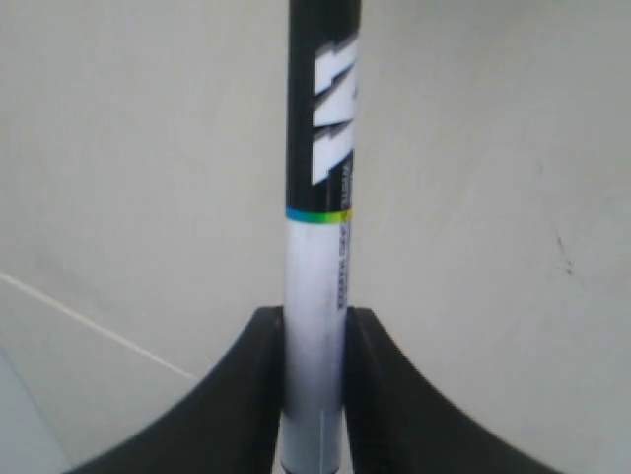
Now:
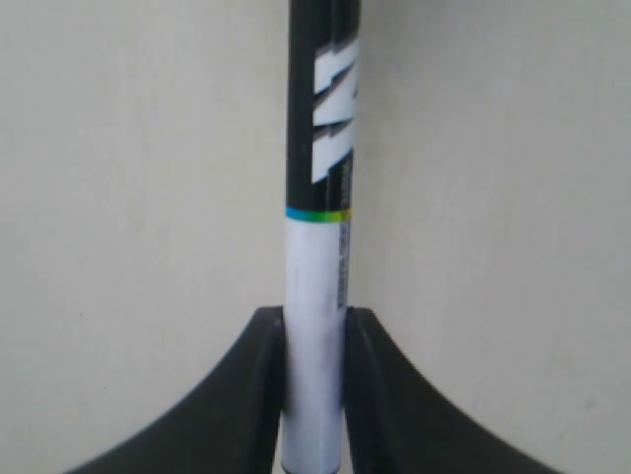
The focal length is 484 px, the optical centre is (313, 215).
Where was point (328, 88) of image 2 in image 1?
moved
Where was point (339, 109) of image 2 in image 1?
moved
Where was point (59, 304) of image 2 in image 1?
out of view
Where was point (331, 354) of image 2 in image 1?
moved
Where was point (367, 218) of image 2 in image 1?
out of view
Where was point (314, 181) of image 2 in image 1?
moved
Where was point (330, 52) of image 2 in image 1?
moved
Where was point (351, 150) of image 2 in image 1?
moved
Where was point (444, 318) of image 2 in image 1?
out of view
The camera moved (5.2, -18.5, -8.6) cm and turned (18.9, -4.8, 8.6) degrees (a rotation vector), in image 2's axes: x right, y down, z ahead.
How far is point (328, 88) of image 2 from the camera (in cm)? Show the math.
Same point in image 1: it moved, so can't triangulate
Depth ≈ 9.1 cm
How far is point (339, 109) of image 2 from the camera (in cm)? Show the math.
Same point in image 1: it moved, so can't triangulate
Depth ≈ 9.2 cm
